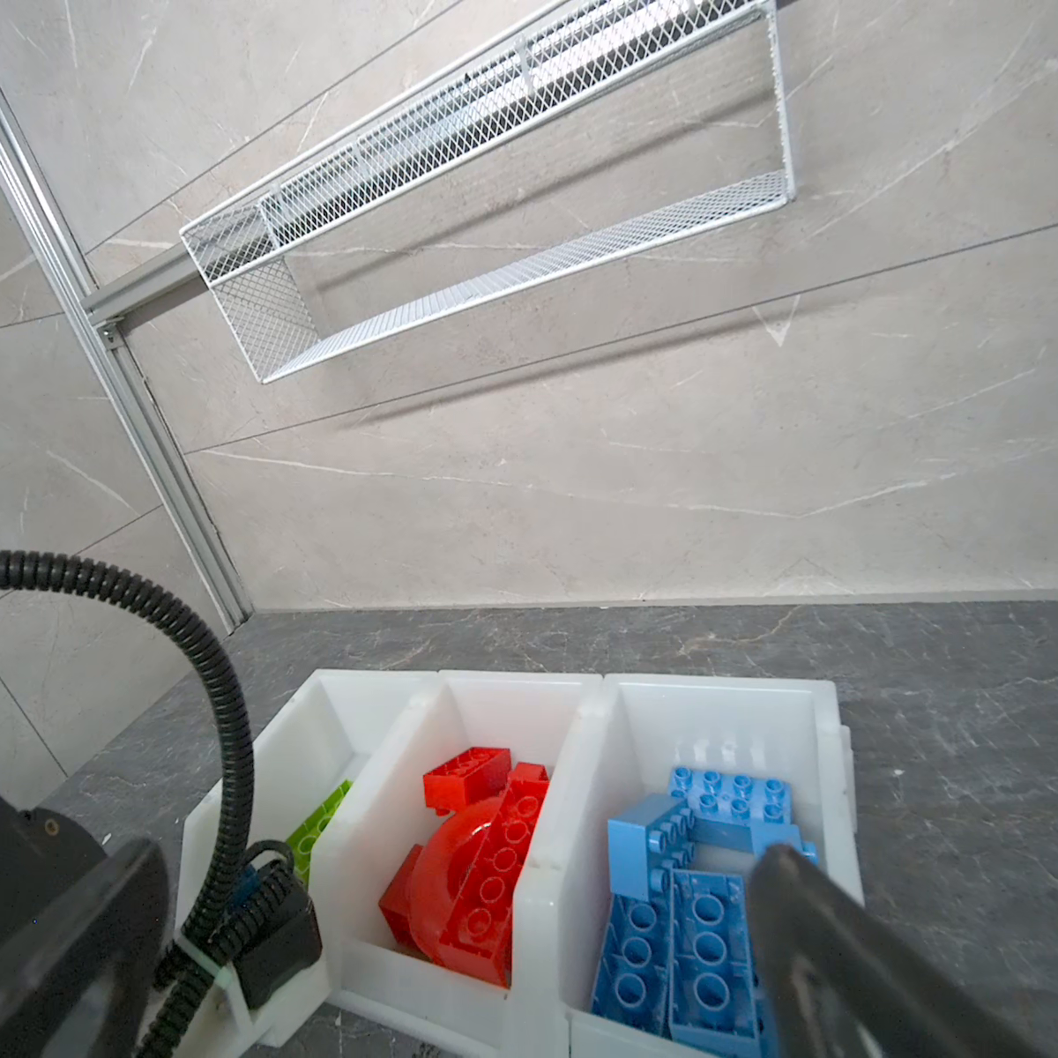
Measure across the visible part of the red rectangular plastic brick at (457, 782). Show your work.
Actual size: about 6.2 cm
Edge pixels: (425, 796), (510, 761)
Apparent size = sqrt((510 - 425)^2 + (796 - 761)^2) = 92 px
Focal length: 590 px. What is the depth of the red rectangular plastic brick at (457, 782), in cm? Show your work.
Distance = focal length * actual size / apparent size = 590 * 6.2 / 92 = 39.8 cm
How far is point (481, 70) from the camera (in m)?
0.371
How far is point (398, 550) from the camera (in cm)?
71.0
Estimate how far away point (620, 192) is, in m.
0.444
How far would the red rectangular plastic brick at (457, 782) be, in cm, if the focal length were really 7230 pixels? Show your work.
Distance = focal length * actual size / apparent size = 7230 * 6.2 / 92 = 487.2 cm
